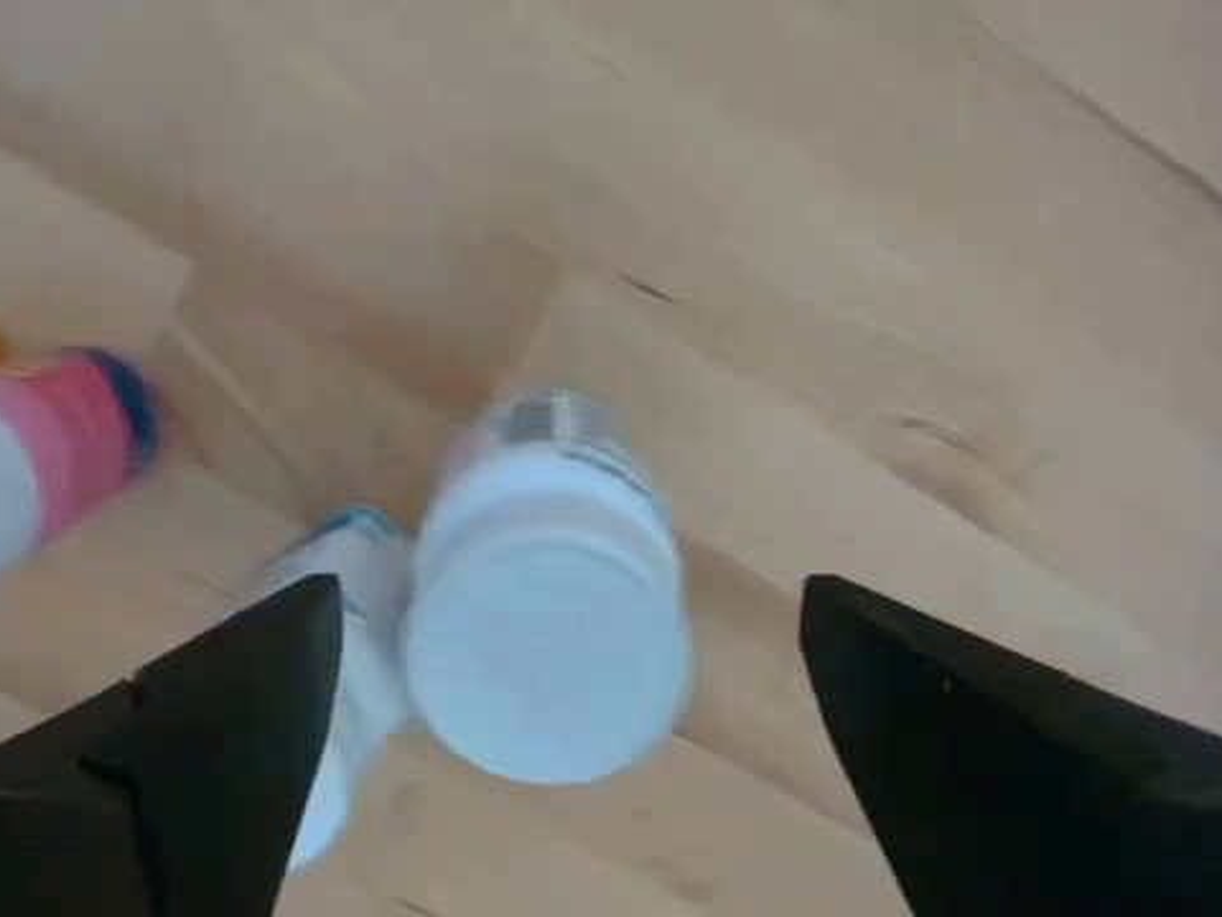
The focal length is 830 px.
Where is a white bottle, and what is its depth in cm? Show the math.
Pixel: (546, 640)
Opposite edges: (414, 607), (681, 571)
Span in pixels = √((681 - 414)² + (607 - 571)²) = 269 px
Physical span ≈ 4.2 cm
Distance = focal length × physical span / span in pixels = 830 × 4.2 / 269 = 13.0 cm
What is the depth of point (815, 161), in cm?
19.3
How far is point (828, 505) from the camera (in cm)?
21.5
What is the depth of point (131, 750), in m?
0.062
